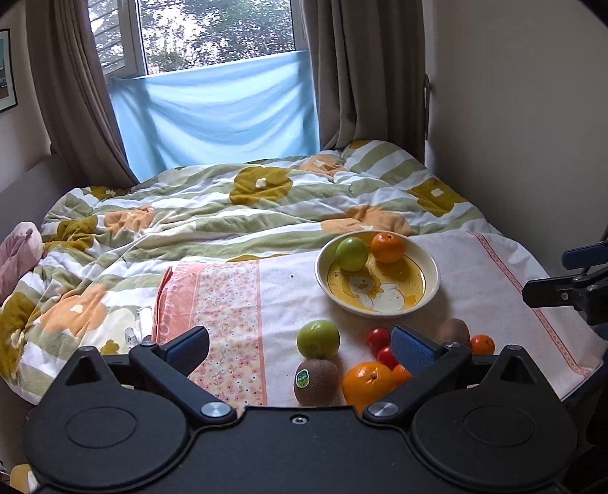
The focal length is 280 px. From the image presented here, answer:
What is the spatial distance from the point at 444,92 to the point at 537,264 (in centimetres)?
116.9

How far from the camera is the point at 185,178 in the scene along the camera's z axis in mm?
1238

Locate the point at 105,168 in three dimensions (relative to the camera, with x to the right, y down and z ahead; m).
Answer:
(-1.111, -0.549, 1.277)

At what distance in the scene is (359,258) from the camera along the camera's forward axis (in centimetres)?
44.8

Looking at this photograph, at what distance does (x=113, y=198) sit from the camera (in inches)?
46.82

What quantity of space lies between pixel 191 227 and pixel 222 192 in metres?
0.251

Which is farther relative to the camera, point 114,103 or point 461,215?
point 114,103

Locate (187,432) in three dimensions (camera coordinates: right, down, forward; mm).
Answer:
(-25, 38, 52)

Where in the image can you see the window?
(213,34)

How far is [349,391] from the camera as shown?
28.1 centimetres

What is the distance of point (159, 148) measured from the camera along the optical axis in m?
1.436

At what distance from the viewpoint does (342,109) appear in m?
1.199

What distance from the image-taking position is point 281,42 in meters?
1.210

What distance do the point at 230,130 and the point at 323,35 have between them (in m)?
0.752

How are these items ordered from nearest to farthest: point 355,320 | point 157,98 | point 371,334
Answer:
point 371,334 < point 355,320 < point 157,98

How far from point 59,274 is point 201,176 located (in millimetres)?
762

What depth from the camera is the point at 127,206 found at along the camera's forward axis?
1102 millimetres

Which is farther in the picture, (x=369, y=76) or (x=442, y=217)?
(x=369, y=76)
